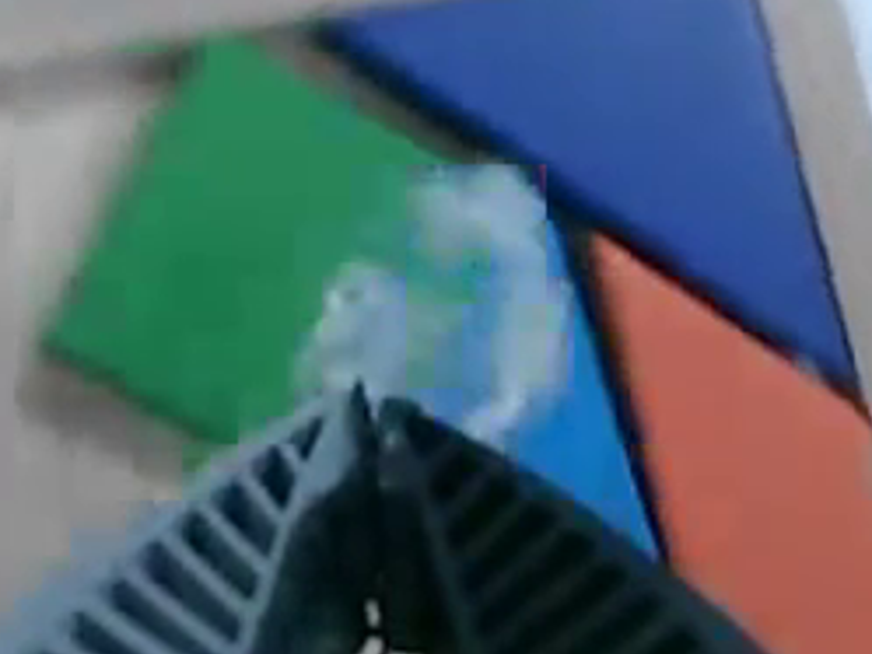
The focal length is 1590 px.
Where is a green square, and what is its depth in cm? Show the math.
Pixel: (236, 243)
Edge pixels: (154, 406), (329, 95)
Apparent size = sqrt((329 - 154)**2 + (406 - 95)**2) = 357 px
True size ~ 3.3 cm
Depth = focal length * true size / apparent size = 1590 * 3.3 / 357 = 14.7 cm
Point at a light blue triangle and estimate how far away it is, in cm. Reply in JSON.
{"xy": [569, 393], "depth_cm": 15.1}
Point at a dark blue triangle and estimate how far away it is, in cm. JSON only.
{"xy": [621, 113], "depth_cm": 15.6}
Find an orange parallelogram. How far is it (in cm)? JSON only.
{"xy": [786, 550], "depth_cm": 15.3}
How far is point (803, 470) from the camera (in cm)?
15.5
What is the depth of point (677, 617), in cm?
9.9
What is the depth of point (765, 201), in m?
0.16
